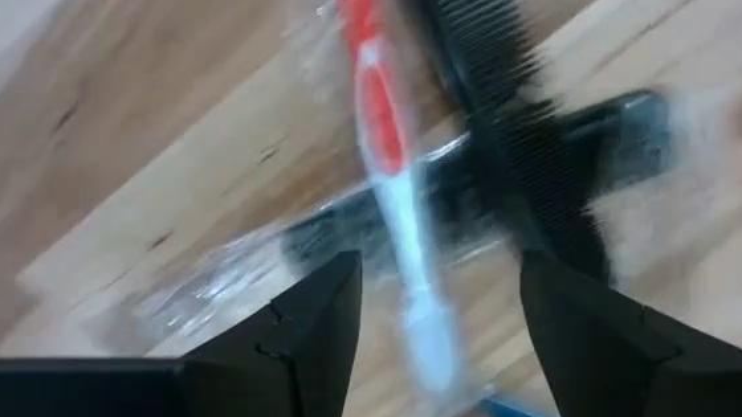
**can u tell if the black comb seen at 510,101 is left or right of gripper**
right

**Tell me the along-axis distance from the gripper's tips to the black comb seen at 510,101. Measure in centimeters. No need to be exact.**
3

